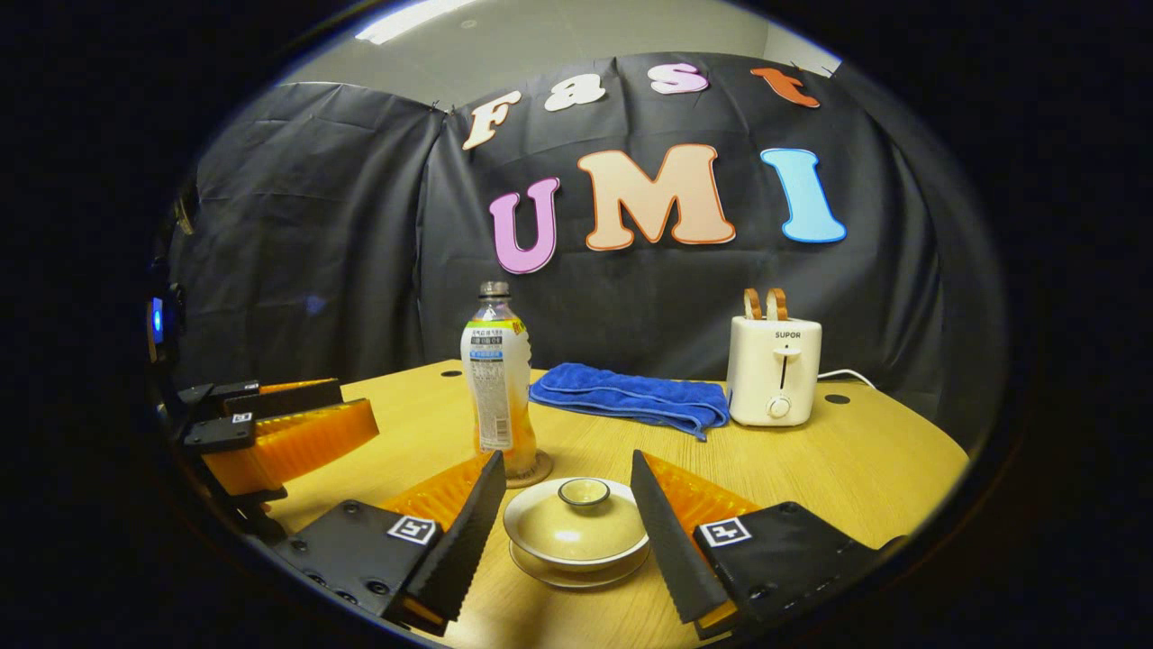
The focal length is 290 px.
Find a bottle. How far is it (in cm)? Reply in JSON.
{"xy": [496, 388], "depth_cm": 23.0}
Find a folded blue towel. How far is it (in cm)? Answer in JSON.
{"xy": [630, 397], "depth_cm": 44.5}
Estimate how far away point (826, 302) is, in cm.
46.9
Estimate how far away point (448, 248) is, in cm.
105.8
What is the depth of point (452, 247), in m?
1.05
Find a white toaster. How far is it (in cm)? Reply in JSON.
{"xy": [773, 369], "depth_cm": 31.8}
